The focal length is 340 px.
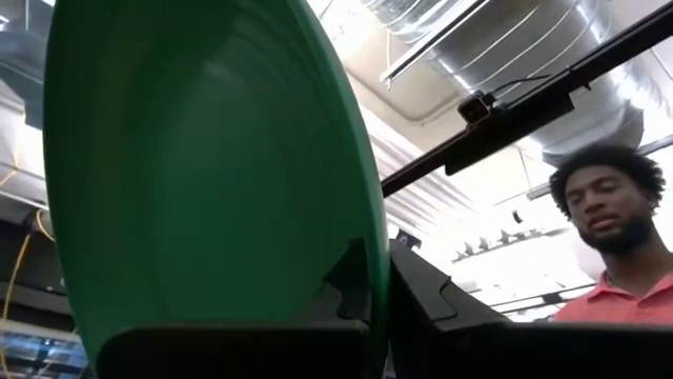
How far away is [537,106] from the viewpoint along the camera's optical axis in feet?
2.088

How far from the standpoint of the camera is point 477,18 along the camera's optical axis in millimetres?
1281

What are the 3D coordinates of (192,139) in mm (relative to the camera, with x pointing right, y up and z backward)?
(-67, 24, -154)

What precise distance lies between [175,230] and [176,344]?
0.151 metres

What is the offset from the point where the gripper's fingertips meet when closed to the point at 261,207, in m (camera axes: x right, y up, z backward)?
(-0.043, 0.013, -0.035)

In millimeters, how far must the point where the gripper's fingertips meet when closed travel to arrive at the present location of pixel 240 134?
74

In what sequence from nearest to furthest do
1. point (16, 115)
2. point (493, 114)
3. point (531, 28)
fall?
point (493, 114), point (531, 28), point (16, 115)

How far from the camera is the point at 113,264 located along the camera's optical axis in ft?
0.587

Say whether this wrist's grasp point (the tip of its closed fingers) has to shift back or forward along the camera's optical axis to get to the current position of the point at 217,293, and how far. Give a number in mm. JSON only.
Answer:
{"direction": "forward", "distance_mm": 54}

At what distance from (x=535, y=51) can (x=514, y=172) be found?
140.1 cm

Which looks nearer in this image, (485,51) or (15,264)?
(485,51)

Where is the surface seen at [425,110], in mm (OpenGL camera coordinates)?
(492, 475, -1954)

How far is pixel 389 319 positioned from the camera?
7.8cm

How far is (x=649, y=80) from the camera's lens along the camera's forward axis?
1.527 metres

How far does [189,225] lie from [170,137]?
0.043 m

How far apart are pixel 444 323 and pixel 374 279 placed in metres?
0.023

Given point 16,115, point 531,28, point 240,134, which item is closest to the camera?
point 240,134

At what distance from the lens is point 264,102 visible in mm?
130

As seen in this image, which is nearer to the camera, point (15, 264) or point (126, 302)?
point (126, 302)

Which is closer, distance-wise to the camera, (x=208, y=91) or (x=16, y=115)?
(x=208, y=91)

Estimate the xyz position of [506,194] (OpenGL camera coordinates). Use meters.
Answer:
(1.364, -0.012, -2.776)

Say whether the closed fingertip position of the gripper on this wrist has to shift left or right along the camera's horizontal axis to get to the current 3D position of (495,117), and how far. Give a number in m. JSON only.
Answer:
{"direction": "right", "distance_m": 0.304}

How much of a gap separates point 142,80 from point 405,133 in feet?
6.345

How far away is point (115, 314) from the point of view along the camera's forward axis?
0.177m

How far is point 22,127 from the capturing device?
2000mm

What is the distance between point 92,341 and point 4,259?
12.181ft

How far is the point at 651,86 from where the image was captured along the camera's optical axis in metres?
1.548
